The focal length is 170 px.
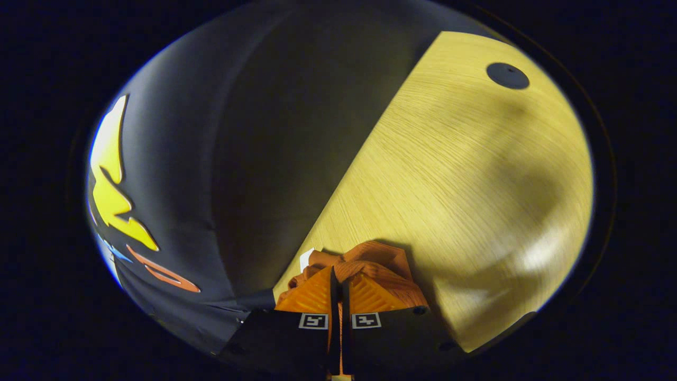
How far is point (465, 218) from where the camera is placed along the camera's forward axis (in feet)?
0.418

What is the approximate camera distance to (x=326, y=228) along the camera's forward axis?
0.353m

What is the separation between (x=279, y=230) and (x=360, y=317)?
28.9 cm

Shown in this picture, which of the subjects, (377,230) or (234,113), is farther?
(377,230)

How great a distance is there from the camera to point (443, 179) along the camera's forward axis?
0.158 metres

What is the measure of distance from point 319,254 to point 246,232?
0.148 metres

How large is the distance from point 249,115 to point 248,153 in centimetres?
5.5

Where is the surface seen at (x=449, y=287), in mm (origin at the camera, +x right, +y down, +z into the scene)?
(109, 103, 117)

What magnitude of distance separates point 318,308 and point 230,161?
202 mm

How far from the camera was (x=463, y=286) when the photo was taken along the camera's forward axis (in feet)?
0.349

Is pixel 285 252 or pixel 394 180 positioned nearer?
pixel 394 180

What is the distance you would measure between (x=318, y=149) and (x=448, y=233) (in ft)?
0.687

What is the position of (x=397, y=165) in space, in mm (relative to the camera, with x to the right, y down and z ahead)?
(80, -46, 223)

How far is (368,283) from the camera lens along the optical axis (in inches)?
3.91

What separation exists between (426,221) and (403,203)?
42mm

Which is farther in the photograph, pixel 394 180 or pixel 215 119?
pixel 394 180

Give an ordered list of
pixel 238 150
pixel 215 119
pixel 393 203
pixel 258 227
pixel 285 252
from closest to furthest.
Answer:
1. pixel 215 119
2. pixel 238 150
3. pixel 393 203
4. pixel 258 227
5. pixel 285 252

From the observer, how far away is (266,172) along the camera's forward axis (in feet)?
0.708

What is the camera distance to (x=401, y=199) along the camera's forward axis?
205mm

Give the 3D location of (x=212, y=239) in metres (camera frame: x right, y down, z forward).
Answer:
(-0.236, 0.094, 0.241)

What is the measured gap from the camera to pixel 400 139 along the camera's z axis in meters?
0.224

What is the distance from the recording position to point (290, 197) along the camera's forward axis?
27.2cm

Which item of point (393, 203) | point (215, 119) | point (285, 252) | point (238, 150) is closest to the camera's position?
point (215, 119)
